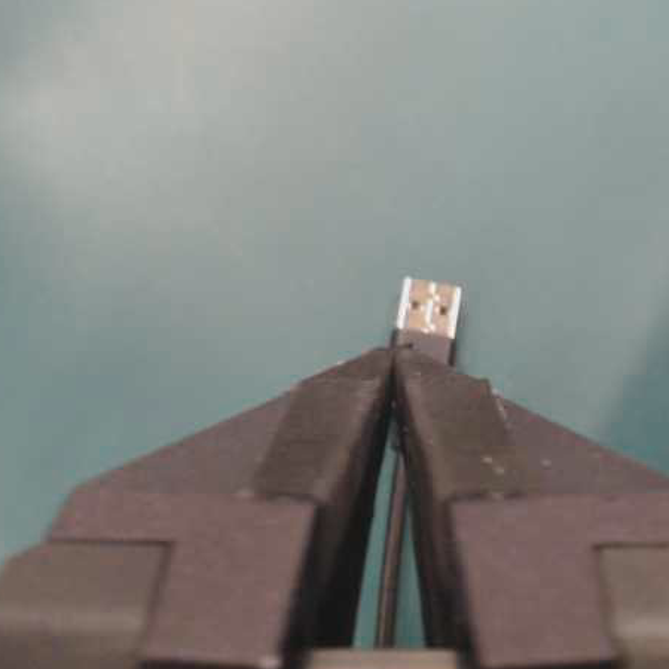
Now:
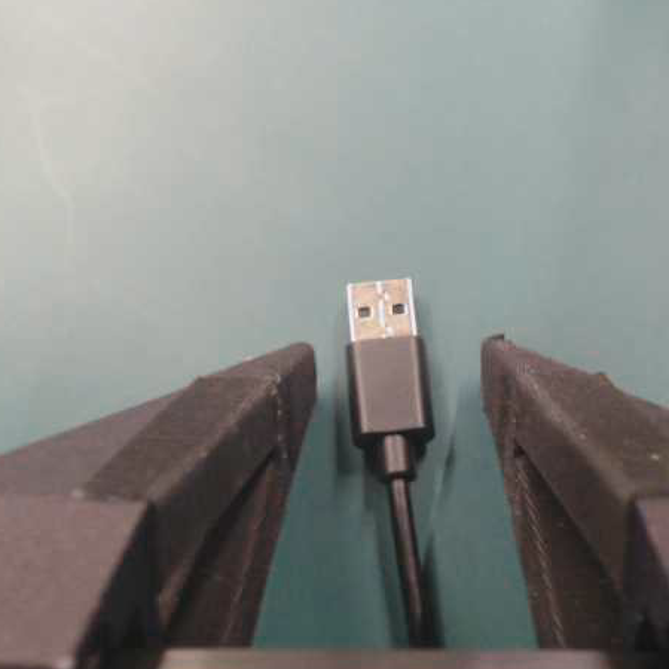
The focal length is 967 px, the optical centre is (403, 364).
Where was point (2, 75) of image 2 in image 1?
[42, 141]
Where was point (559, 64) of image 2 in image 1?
[477, 245]
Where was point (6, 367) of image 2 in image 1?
out of view
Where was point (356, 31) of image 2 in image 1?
[330, 180]
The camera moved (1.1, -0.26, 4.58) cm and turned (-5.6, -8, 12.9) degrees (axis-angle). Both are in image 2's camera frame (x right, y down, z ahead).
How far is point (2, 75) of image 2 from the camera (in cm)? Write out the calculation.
In image 1: (42, 141)
Lens distortion: small
With the camera's turn undone = (42, 141) rotated by (5.6, 8, -12.9) degrees = (132, 122)
Disparity in x = 132 - 2 = 130 px
Pixels from centre = 132 - 403 = -271 px
Depth = (focal length × move right - pixels from centre × move ahead) / disparity = (967 × 1.1 - (-271) × 4.58) / 130 = (1063.7 - (-1241.18)) / 130 = 2304.88 / 130 = 17.7 cm
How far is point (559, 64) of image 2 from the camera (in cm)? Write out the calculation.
In image 1: (477, 245)
Lens distortion: small
With the camera's turn undone = (477, 245) rotated by (5.6, 8, -12.9) degrees = (576, 115)
Disparity in y = 115 - 64 = 51 px
Pixels from centre = 115 - 364 = -249 px
Depth = (focal length × move down - pixels from centre × move ahead) / disparity = (967 × (-0.26) - (-249) × 4.58) / 51 = (-251.42 - (-1140.42)) / 51 = 889 / 51 = 17.4 cm
